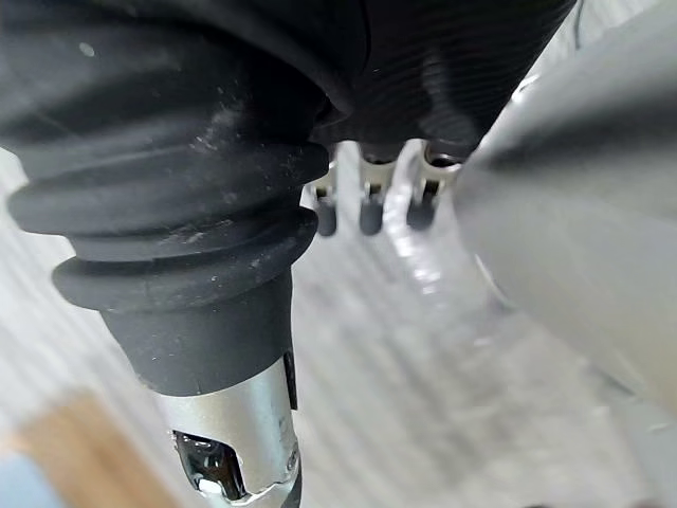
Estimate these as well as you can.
> Not the pixel distance, the real one: how far is point (327, 49) from point (390, 23)?
A string stretched from point (327, 49) to point (390, 23) would measure 1.3 centimeters.
> Find out if point (330, 207) is farther than 41 centimeters from the camera
Write 1 for yes and 0 for no.
0
> When you look at this photo, can you tell me which of the two, point (489, 385) or point (390, 23), is positioned farther away from the camera that took it?
Out of point (489, 385) and point (390, 23), the one further from the camera is point (489, 385).
> How far does the camera sit from point (467, 382)?
The depth of point (467, 382) is 65.3 centimeters.
> Can you tell me whether point (413, 203) or point (395, 316) is closer to the camera?
Depth-wise, of point (413, 203) and point (395, 316), the nearer is point (413, 203).
